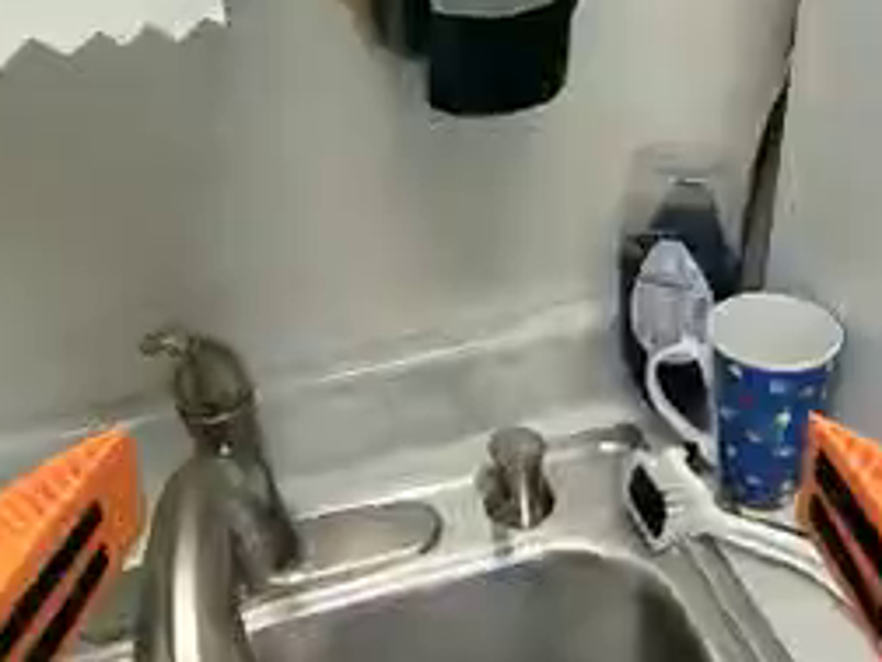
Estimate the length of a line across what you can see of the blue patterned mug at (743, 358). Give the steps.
True span: about 12.1 cm
Edge pixels: (714, 455), (763, 294)
Apparent span = sqrt((763 - 714)^2 + (455 - 294)^2) = 168 px
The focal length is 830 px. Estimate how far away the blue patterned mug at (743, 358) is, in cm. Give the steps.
Distance = focal length * true span / apparent span = 830 * 12.1 / 168 = 59.8 cm
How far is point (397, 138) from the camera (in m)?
0.590
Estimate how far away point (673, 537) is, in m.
0.577
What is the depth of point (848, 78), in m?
0.519
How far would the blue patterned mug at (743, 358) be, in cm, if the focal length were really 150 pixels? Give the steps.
Distance = focal length * true span / apparent span = 150 * 12.1 / 168 = 10.8 cm
